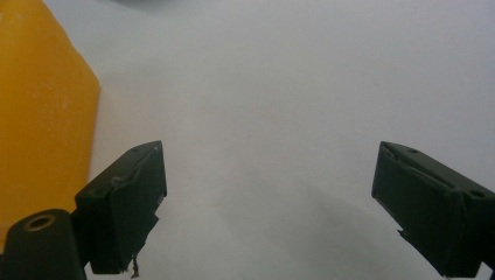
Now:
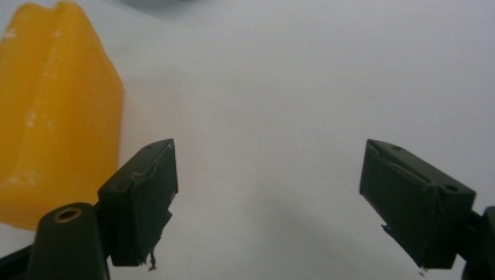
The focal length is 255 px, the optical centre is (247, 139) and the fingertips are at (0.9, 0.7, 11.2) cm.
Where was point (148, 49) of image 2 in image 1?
[128, 43]
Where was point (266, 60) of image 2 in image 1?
[259, 50]
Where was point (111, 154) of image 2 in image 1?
[79, 158]
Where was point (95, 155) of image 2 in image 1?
[50, 158]
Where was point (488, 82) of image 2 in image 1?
out of view
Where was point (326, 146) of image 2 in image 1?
[327, 142]
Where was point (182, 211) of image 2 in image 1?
[170, 215]
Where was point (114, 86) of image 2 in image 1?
[85, 82]
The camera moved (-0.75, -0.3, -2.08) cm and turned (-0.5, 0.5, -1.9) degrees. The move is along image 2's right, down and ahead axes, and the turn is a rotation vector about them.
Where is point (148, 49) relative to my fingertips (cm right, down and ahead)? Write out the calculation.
Match in image 1: (128, 43)
Lens distortion: small
Corrected for the turn = (128, 43) rotated by (0.5, -0.5, 1.9) degrees = (128, 36)
Parallax in x = 128 - 148 = -20 px
Pixels from centre = 128 - 247 = -119 px
Depth = (focal length * move right - pixels from centre * move ahead) / parallax = (255 * (-0.75) - (-119) * (-2.08)) / (-20) = (-191.25 - 247.52) / (-20) = -438.77 / (-20) = 21.9 cm
Right of the camera = (x - centre x) * depth / focal length = (148 - 247) * 21.9 / 255 = -8.5 cm
Down from the camera = (y - centre y) * depth / focal length = (49 - 139) * 21.9 / 255 = -7.7 cm
From the fingertips = (right, down, depth) - fingertips = (-8.5, -7.7, 21.9) - (0.9, 0.7, 11.2) = (-9.4, -8.4, 10.7) cm
Would closing now pinch that exact spot? no
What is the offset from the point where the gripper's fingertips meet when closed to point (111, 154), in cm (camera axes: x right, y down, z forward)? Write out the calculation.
Match in image 1: (79, 158)
Lens distortion: small
Corrected for the turn = (79, 158) rotated by (0.5, -0.5, 1.9) degrees = (75, 150)
Parallax in x = 75 - 111 = -36 px
Pixels from centre = 75 - 247 = -172 px
Depth = (focal length * move right - pixels from centre * move ahead) / parallax = (255 * (-0.75) - (-172) * (-2.08)) / (-36) = (-191.25 - 357.76) / (-36) = -549.01 / (-36) = 15.3 cm
Right of the camera = (x - centre x) * depth / focal length = (111 - 247) * 15.3 / 255 = -8.2 cm
Down from the camera = (y - centre y) * depth / focal length = (154 - 139) * 15.3 / 255 = 0.9 cm
From the fingertips = (right, down, depth) - fingertips = (-8.2, 0.9, 15.3) - (0.9, 0.7, 11.2) = (-9.1, 0.2, 4.1) cm
Would closing now pinch that exact spot? no
